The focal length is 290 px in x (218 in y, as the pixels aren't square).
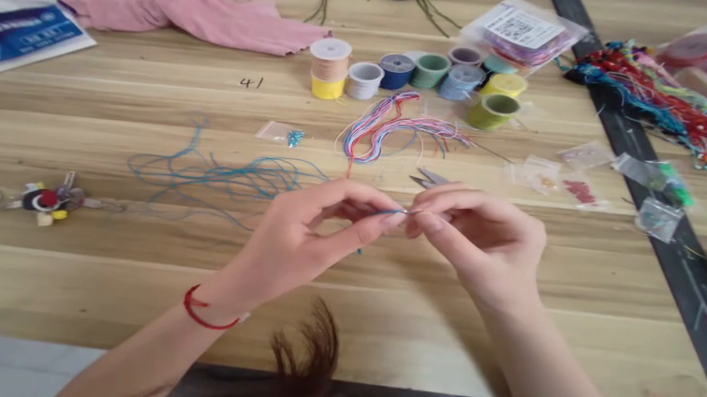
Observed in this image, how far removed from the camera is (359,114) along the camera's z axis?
15.57 inches

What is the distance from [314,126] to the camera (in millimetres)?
376

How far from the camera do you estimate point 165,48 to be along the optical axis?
16.11 inches

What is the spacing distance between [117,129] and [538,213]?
0.537 metres

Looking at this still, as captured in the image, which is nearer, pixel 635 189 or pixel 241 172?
pixel 241 172

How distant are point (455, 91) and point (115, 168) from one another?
46.2 cm

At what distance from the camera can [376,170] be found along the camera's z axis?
1.181 ft

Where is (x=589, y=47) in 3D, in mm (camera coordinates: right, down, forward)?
(379, -326, 505)

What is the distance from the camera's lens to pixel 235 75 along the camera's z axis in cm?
40.0

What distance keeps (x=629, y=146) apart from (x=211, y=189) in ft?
1.774

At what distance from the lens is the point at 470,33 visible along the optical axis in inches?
13.60

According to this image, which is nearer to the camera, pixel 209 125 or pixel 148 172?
pixel 148 172

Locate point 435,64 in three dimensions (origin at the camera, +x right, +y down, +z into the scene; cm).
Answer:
(11.2, -25.0, 40.9)

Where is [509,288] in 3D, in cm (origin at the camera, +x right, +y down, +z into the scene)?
(9.3, 7.1, 19.6)

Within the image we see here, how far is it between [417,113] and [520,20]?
16.5 cm

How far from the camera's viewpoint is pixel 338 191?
17.7cm

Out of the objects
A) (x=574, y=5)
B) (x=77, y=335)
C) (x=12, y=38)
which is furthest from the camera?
(x=574, y=5)

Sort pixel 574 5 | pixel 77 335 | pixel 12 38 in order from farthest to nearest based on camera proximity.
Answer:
pixel 574 5 > pixel 12 38 > pixel 77 335

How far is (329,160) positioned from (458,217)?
7.26 inches

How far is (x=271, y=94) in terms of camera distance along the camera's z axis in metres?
0.390

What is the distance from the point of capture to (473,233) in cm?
22.7

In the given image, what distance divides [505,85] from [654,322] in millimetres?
371

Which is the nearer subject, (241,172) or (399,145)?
(241,172)
